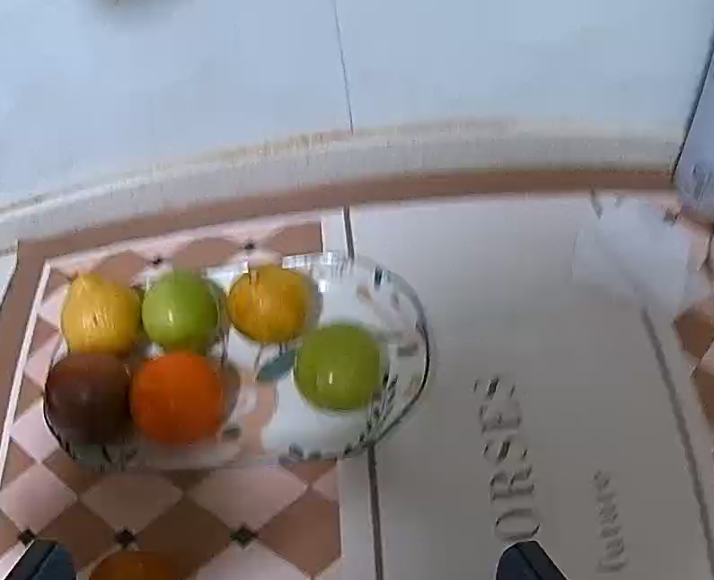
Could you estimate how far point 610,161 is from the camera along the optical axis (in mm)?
496

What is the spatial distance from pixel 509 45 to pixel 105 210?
388 millimetres

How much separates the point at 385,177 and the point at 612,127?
226 millimetres

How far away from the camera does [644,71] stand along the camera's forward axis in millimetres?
425

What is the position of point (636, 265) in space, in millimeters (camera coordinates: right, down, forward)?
(226, -28, 410)

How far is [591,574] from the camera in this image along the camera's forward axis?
285 millimetres

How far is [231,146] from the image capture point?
471 millimetres

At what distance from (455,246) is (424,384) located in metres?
0.148

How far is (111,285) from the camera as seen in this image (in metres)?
0.363

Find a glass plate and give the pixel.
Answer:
(399, 357)

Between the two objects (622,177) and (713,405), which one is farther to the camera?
(622,177)

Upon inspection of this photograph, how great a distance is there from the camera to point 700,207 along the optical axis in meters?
0.450

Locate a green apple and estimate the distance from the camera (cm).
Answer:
(337,365), 32.4 cm

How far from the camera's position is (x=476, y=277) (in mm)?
426

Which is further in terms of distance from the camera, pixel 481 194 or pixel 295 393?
pixel 481 194

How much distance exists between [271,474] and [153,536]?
0.294ft

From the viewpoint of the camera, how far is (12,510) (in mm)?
329

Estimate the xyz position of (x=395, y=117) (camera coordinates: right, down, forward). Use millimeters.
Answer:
(36, -150, 464)

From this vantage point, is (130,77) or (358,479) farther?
(130,77)
